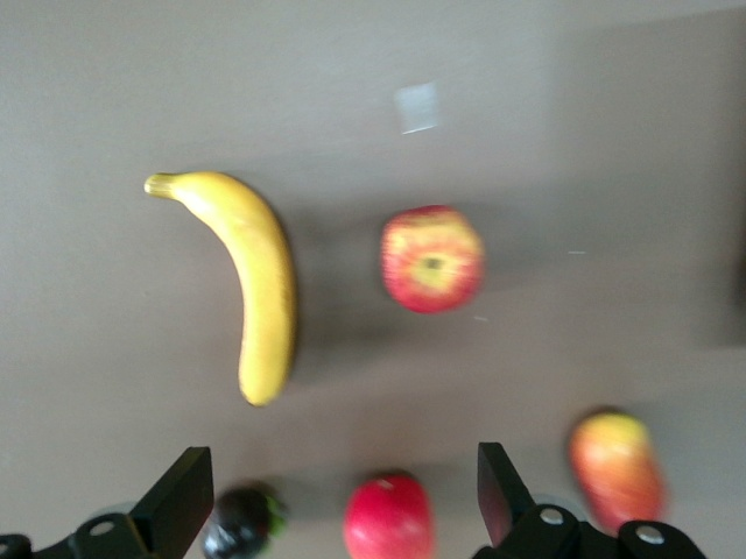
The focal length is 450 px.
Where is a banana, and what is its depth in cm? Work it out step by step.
Pixel: (241, 220)
Opposite edges: (195, 173), (289, 368)
Apparent span = sqrt((289 - 195)^2 + (368 - 173)^2) = 216 px
True span: about 16.0 cm
Depth = focal length * true span / apparent span = 450 * 16.0 / 216 = 33.3 cm
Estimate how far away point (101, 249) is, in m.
0.347
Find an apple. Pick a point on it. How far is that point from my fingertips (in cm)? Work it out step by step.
Where the fingertips would meet: at (348, 455), depth: about 16.4 cm
Apple: at (431, 245), depth: about 28.6 cm
Forward = object depth - fingertip depth = 28.6 - 16.4 = 12.2 cm
Right of the fingertips: about 4.5 cm
Down from the fingertips: about -8.7 cm
Total distance = sqrt(forward^2 + right^2 + down^2) = sqrt(12.2^2 + 4.5^2 + (-8.7)^2) = 15.6 cm
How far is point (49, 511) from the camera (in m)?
0.422
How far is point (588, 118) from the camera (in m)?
0.320
